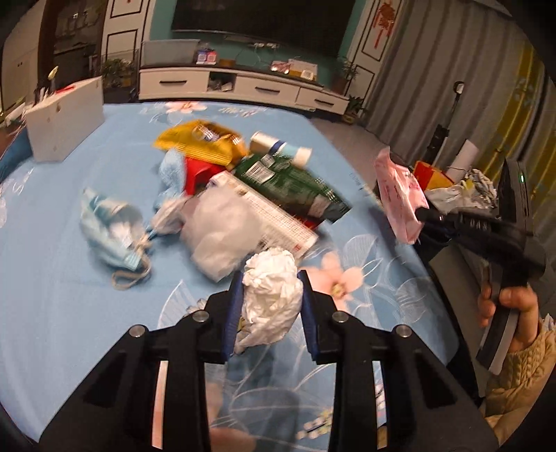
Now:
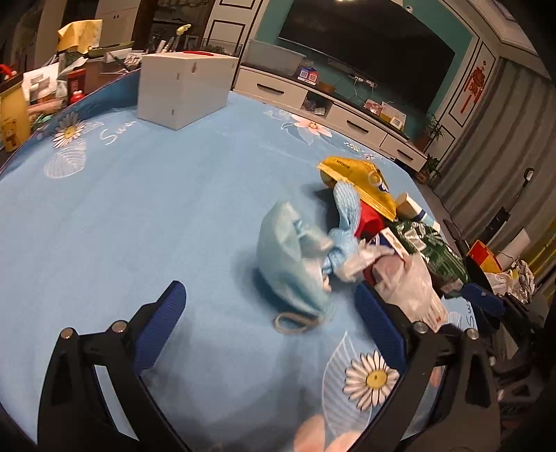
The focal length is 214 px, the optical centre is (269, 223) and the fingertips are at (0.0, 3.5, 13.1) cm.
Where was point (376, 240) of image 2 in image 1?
[208, 187]
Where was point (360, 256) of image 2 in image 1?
[164, 207]
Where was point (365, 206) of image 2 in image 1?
[196, 161]
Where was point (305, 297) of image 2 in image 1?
[111, 254]
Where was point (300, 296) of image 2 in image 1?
[109, 254]
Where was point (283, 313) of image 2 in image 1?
[115, 273]
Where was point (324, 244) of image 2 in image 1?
[115, 208]
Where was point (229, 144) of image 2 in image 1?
[99, 155]
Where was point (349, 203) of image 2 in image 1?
[170, 164]
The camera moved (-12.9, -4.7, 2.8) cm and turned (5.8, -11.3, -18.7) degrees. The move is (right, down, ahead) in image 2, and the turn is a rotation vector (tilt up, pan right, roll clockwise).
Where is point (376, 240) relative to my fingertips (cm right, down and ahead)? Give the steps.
Match in image 1: (208, 187)
Lens distortion: too large to triangulate
Estimated depth ≈ 21.7 cm
Right of the camera ≈ 11.9 cm
Down from the camera ≈ 1.9 cm
Offset = (right, down, depth) - fingertips = (11.9, 1.9, 21.7) - (0.0, 3.5, 13.1) = (11.9, -1.6, 8.6) cm
Would the fingertips close on that exact spot? no
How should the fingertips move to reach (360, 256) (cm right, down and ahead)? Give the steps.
Match in image 1: (164, 207)
Lens distortion: too large to triangulate
Estimated depth ≈ 16.3 cm
Right of the camera ≈ 7.5 cm
Down from the camera ≈ 2.7 cm
Offset = (right, down, depth) - fingertips = (7.5, 2.7, 16.3) - (0.0, 3.5, 13.1) = (7.5, -0.8, 3.2) cm
Would the fingertips close on that exact spot? no
